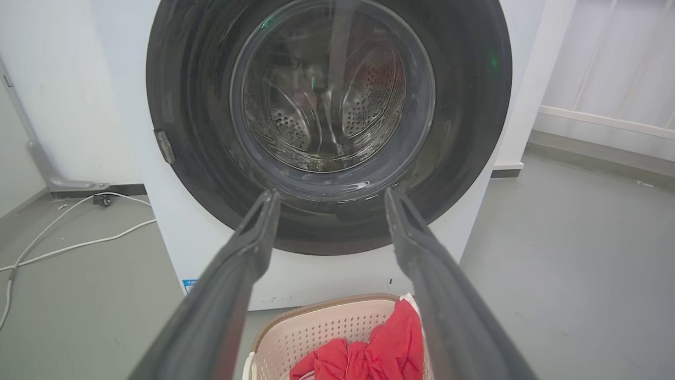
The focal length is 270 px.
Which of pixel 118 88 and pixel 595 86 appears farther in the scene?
pixel 595 86

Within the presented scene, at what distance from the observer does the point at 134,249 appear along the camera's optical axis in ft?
2.685

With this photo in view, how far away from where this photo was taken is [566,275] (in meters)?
0.767

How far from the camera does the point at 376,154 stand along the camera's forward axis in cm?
51.1

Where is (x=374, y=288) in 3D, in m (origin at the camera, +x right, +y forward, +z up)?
(0.085, 0.635, -0.230)

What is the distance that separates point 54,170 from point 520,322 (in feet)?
5.171

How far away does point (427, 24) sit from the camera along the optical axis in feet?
1.093

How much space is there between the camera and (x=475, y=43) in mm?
337

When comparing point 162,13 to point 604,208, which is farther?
point 604,208

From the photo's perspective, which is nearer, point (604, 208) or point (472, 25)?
point (472, 25)

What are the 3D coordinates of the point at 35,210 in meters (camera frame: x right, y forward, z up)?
(-1.112, 0.939, -0.077)

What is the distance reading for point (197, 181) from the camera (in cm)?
40.2

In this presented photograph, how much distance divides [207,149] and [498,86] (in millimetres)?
421

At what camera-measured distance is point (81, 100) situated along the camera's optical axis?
0.848 meters

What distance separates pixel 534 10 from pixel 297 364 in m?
0.706

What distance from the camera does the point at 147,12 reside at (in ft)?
1.028

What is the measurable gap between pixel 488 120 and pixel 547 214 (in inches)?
34.61

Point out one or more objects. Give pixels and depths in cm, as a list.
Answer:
- door (197, 127): 37.4 cm
